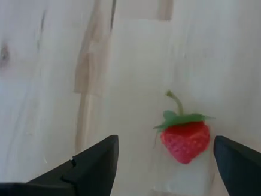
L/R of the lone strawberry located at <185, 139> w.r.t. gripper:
right
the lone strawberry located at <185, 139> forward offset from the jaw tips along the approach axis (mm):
10
